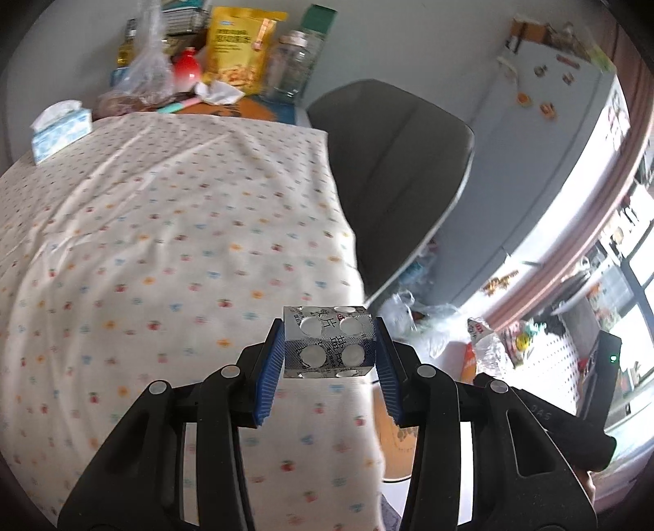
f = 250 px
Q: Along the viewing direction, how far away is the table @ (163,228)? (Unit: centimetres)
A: roughly 19.8cm
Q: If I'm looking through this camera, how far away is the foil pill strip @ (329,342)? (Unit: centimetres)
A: roughly 11.0cm
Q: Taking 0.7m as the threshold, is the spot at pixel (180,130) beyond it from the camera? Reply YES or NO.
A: NO
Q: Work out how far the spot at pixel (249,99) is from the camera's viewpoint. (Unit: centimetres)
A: roughly 57.7cm
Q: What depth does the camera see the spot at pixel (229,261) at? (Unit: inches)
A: roughly 7.8in
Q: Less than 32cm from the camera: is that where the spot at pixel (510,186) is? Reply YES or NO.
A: NO
